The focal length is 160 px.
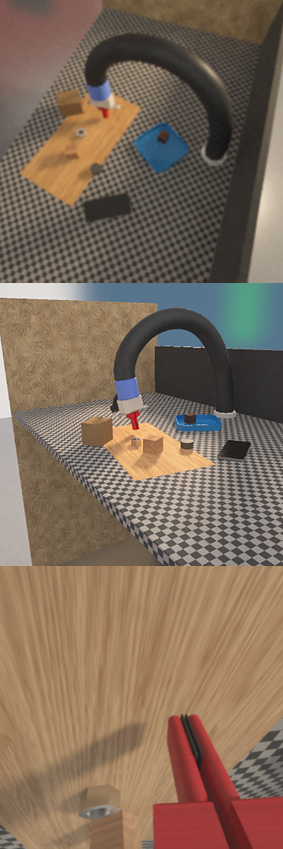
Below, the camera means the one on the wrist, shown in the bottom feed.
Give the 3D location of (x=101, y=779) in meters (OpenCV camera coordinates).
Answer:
(-0.035, 0.062, 0.144)

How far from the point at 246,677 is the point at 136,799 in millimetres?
165

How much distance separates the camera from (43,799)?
152 mm

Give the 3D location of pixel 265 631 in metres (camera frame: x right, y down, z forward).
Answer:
(0.060, -0.036, 0.076)

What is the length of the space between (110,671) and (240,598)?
0.063m

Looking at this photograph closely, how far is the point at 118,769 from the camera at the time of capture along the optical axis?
137 millimetres

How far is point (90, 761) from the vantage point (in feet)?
0.408

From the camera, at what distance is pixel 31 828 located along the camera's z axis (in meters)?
0.193

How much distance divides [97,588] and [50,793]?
160 mm

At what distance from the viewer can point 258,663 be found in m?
0.087

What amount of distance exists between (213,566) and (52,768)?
14.7cm

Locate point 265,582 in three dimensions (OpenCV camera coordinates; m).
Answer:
(0.049, -0.049, 0.063)

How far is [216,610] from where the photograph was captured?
0.219ft

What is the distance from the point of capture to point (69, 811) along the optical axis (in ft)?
0.582

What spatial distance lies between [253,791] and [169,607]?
0.279m

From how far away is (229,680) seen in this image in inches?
3.63

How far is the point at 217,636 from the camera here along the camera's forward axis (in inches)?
2.93
